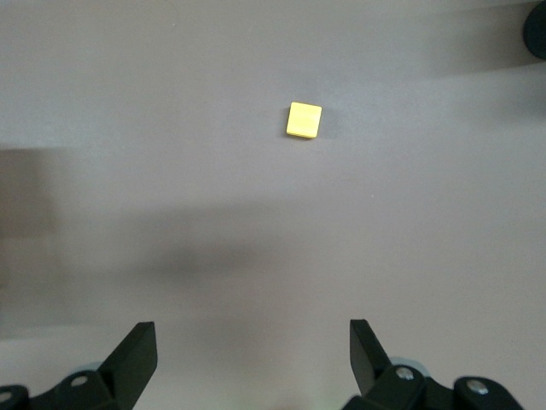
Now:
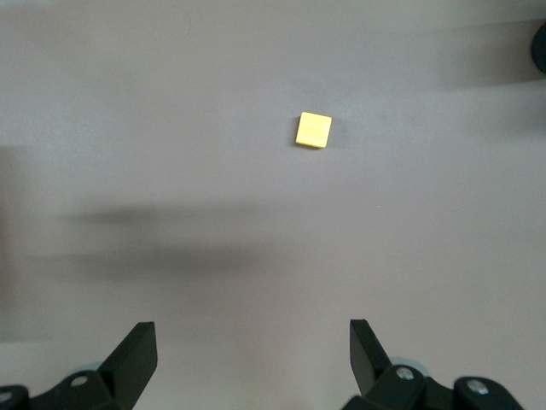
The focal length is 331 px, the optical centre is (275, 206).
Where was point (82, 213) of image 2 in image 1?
[75, 210]
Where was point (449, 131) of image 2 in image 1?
[441, 118]
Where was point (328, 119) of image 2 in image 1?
[318, 108]
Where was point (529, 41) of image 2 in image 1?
[521, 24]
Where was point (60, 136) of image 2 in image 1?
[51, 132]
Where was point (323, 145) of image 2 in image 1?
[314, 135]
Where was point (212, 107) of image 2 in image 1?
[202, 99]
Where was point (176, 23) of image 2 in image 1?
[163, 16]
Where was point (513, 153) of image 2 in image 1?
[507, 139]
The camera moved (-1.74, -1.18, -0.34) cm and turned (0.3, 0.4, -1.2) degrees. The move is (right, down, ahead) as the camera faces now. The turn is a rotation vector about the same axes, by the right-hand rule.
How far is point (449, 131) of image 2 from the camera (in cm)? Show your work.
In image 1: (441, 118)
Lens distortion: small
With the camera's turn undone = (441, 118) rotated by (-0.3, -0.4, 1.2) degrees = (440, 124)
Shift in x = 440 - 449 = -9 px, too small to triangulate
Depth ≈ 57.0 cm
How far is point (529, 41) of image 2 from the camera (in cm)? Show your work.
In image 1: (521, 24)
Lens distortion: small
With the camera's turn undone = (521, 24) rotated by (-0.3, -0.4, 1.2) degrees = (520, 32)
Shift in x = 520 - 529 = -9 px, too small to triangulate
Depth ≈ 54.3 cm
